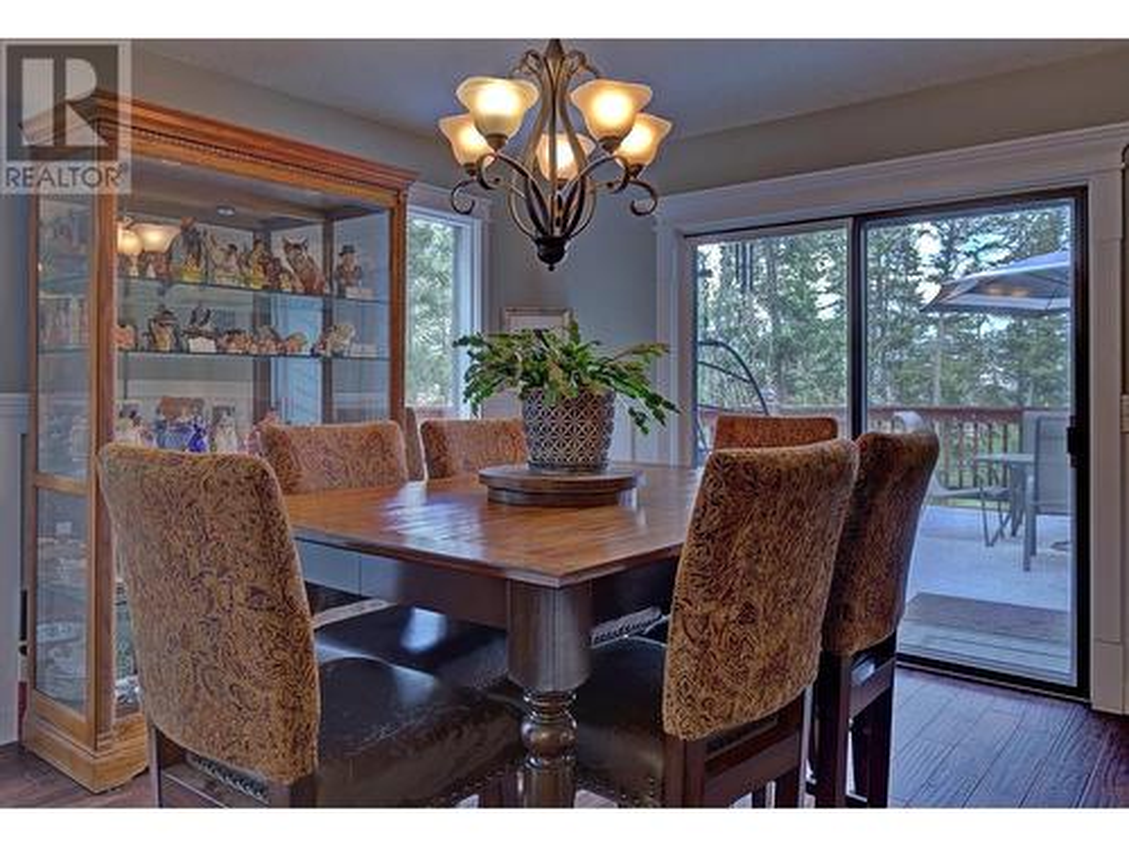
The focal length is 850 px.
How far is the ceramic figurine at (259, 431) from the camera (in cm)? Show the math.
Edge pixels: (275, 410), (249, 453)
True size ≈ 19.1 cm
Size in pixels = sqrt((275 - 249)^2 + (453 - 410)^2) = 50 px
Depth = focal length * true size / size in pixels = 850 * 19.1 / 50 = 324.7 cm
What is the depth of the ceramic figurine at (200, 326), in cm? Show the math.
Edge pixels: (196, 305), (201, 353)
True size ≈ 17.3 cm
Size in pixels = sqrt((201 - 196)^2 + (353 - 305)^2) = 48 px
Depth = focal length * true size / size in pixels = 850 * 17.3 / 48 = 306.4 cm
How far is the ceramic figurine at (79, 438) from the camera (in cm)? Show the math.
Edge pixels: (79, 414), (79, 469)
True size ≈ 16.8 cm
Size in pixels = 469 - 414 = 55 px
Depth = focal length * true size / size in pixels = 850 * 16.8 / 55 = 259.6 cm
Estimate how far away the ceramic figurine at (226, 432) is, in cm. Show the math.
Edge pixels: (226, 407), (226, 452)
True size ≈ 16.6 cm
Size in pixels = 452 - 407 = 45 px
Depth = focal length * true size / size in pixels = 850 * 16.6 / 45 = 313.6 cm
